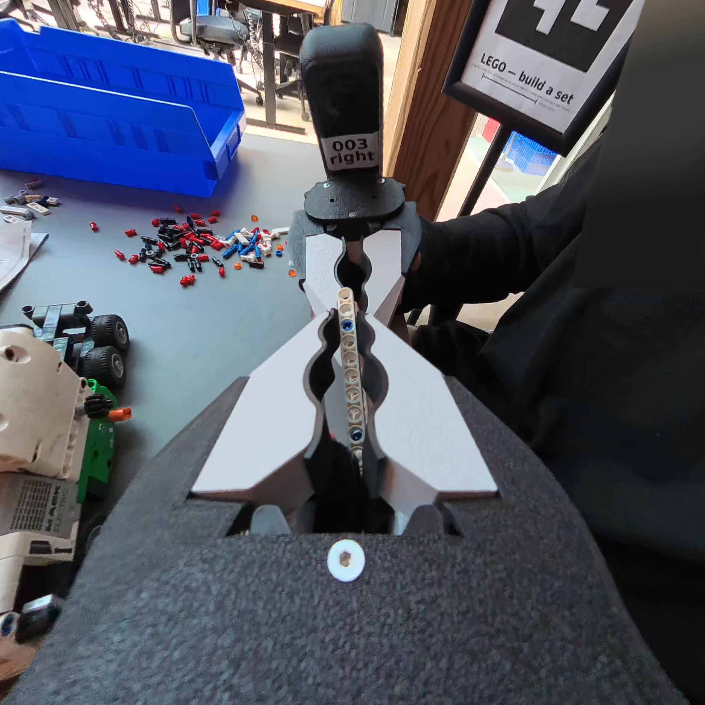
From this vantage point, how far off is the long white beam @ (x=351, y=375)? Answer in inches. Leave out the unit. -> 5.1
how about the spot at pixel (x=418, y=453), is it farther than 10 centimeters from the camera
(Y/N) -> N
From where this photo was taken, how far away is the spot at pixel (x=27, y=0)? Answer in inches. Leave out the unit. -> 110.6
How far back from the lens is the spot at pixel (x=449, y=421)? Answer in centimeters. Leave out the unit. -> 8.1
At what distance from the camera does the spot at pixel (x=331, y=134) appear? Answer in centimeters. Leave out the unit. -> 19.6
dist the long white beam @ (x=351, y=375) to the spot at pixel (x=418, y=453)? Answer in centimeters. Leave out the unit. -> 6.1
